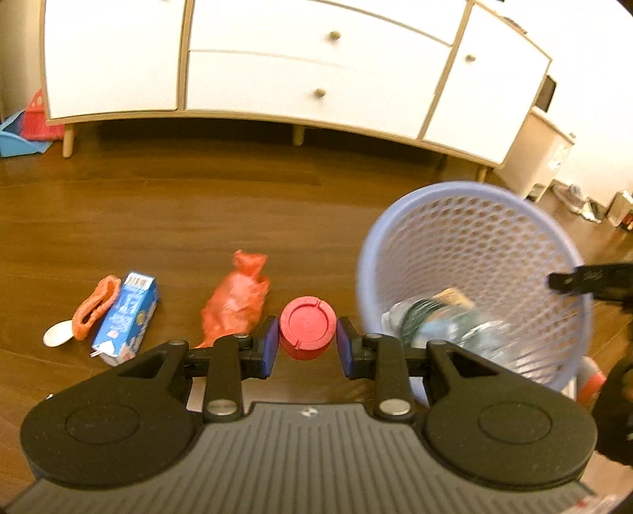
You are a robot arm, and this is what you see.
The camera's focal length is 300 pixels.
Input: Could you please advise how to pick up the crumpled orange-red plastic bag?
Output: Pinch it gently near its gathered top, since the thin plastic can tear or slip.
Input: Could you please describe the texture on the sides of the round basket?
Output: Its sides are perforated with many small holes in a lattice-like pattern.
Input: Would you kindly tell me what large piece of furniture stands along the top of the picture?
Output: It is a white cabinet with drawers, doors and wooden trim.
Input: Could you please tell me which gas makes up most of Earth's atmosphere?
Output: Nitrogen makes up most of Earth's atmosphere.
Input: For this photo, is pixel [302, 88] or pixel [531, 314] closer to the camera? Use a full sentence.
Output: Looking at pixel [302, 88] and pixel [531, 314], the camera sits closer to pixel [531, 314].
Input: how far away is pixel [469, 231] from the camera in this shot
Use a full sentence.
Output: Pixel [469, 231] lies at roughly 30.3 cm from the camera.
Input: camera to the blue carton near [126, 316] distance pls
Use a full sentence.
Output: From where the picture was taken, the blue carton near [126, 316] is about 29.5 cm away.
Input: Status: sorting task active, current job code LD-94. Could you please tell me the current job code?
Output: The current job code is LD-94.
